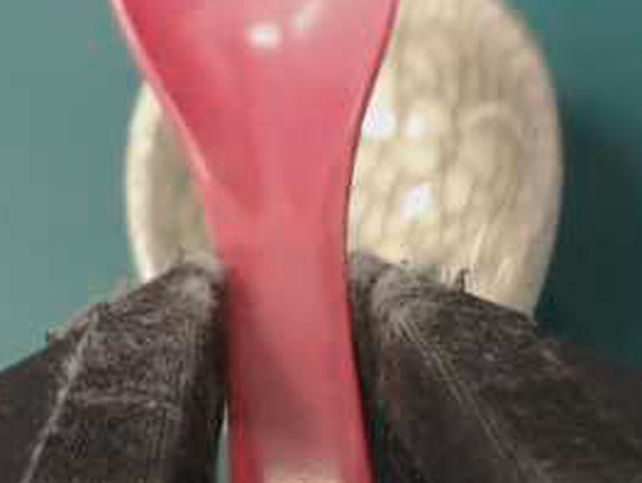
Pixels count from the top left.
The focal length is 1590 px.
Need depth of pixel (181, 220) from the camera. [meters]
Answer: 0.237
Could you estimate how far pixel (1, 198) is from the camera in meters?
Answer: 0.269
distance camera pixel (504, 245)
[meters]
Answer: 0.229
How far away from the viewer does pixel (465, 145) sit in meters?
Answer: 0.242
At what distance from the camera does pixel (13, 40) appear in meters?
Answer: 0.287
